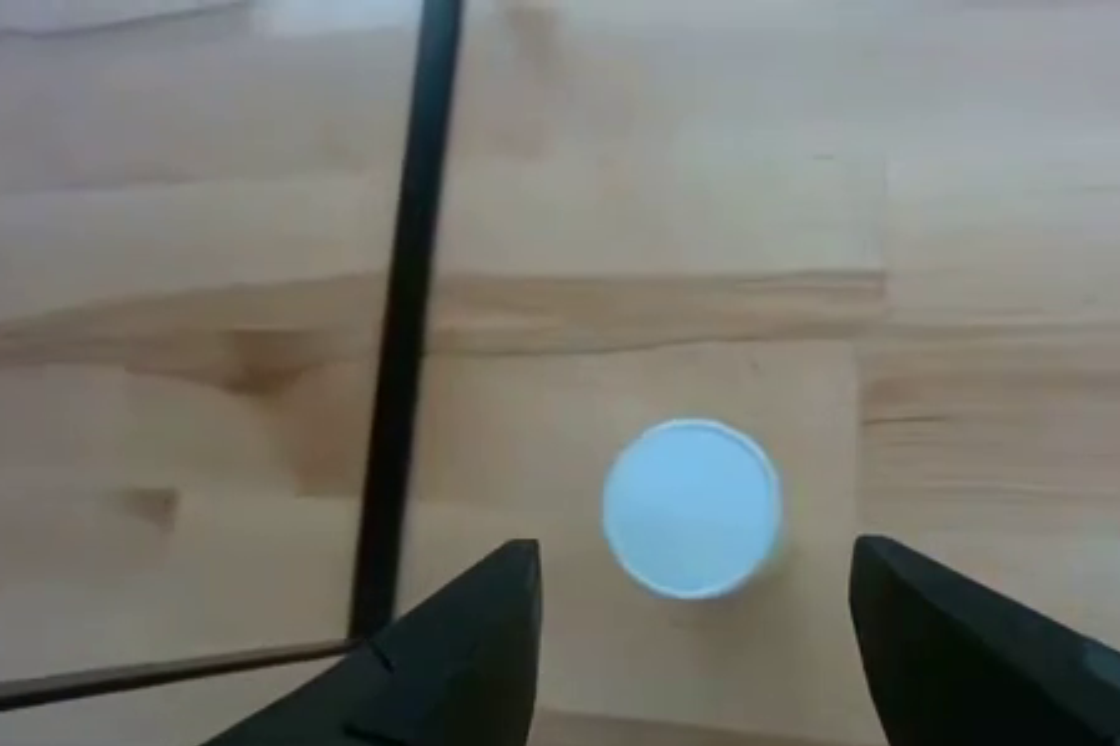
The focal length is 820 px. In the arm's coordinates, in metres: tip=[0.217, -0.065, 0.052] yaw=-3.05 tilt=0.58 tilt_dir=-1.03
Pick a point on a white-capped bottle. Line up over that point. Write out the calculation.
White-capped bottle: pixel (694, 507)
Spot straight below the gripper: (728, 584)
Offset right in the picture ≈ -0.005 m
Offset up in the picture ≈ 0.011 m
Picture right, in the arm's axes = (cos(yaw), sin(yaw)) = (cos(-3.05), sin(-3.05)) = (-0.996, -0.091)
Picture up, in the arm's axes = (-sin(yaw), cos(yaw)) = (0.091, -0.996)
Move = offset right × picture right + offset up × picture up = -0.005 × (-0.996, -0.091) + 0.011 × (0.091, -0.996) = (0.006, -0.011) m
New position = tip + move = (0.217, -0.065) + (0.006, -0.011) = (0.223, -0.076) m
Length of the move = √(0.006² + (-0.011)²) = 0.013 m
Lined up before moving (within 0.02 m)? 0.013 < 0.02, so yes
